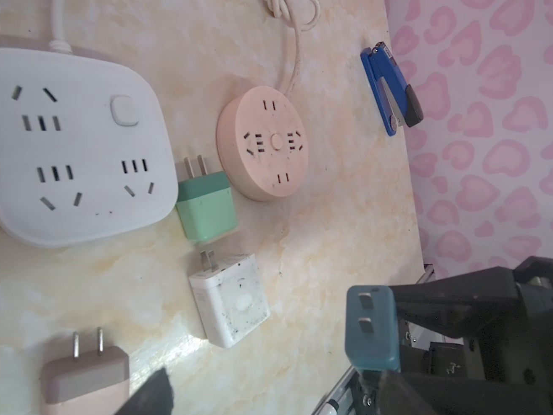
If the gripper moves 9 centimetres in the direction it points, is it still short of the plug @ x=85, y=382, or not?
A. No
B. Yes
A.
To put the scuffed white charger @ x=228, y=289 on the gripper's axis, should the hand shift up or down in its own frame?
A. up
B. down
B.
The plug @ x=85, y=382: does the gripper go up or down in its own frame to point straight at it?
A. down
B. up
A.
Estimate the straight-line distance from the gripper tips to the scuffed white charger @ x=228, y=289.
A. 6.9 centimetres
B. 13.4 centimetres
B.
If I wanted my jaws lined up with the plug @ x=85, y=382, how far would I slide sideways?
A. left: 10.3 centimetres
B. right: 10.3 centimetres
A.
